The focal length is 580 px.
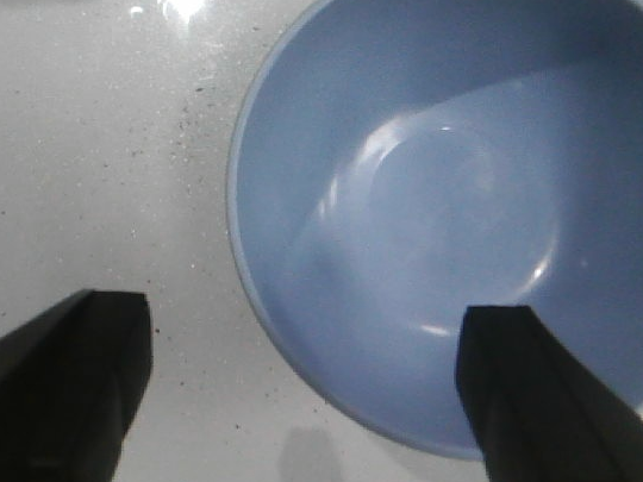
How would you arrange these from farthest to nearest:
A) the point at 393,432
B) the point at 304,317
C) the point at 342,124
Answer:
the point at 342,124, the point at 304,317, the point at 393,432

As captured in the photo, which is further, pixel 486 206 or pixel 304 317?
pixel 486 206

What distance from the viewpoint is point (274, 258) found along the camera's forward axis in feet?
0.572

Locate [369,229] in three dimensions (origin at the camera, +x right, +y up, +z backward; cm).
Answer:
(1.7, 0.4, -20.9)

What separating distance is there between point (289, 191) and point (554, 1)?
0.096 m

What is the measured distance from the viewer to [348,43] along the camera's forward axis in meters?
0.175

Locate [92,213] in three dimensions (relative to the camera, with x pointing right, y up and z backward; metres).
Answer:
(-0.085, 0.010, -0.216)

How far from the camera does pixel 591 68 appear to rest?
17.8cm

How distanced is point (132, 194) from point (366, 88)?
9.4 centimetres

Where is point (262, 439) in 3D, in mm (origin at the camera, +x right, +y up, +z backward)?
(-21, -69, -208)

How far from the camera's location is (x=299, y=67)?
0.550 ft

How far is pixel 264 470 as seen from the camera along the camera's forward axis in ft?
0.682

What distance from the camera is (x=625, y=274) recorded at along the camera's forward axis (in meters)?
0.178

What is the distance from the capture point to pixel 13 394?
0.079 meters

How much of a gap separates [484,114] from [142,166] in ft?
0.413

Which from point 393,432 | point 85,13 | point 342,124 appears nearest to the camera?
point 393,432

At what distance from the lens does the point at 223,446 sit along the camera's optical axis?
209 mm

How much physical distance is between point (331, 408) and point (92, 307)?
0.404ft

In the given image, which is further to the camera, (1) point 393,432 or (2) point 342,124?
(2) point 342,124

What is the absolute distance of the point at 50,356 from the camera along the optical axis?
0.290 feet

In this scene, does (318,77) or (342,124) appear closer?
(318,77)

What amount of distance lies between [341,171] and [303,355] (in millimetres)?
78

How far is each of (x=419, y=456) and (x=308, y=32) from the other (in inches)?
5.66
